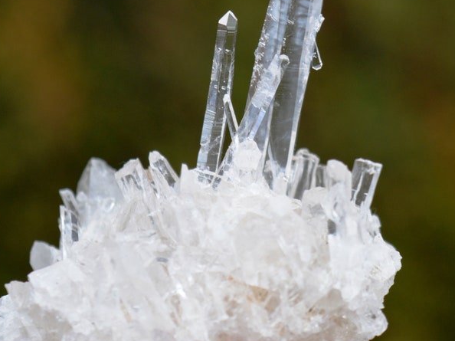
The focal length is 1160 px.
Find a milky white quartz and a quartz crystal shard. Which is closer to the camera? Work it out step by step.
Milky white quartz: at (200, 274), depth ≈ 16.9 cm
Quartz crystal shard: at (218, 93), depth ≈ 19.1 cm
Depths: 16.9 < 19.1
Closer: milky white quartz
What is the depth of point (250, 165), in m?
0.180
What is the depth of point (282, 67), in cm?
18.7
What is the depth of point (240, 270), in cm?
16.8
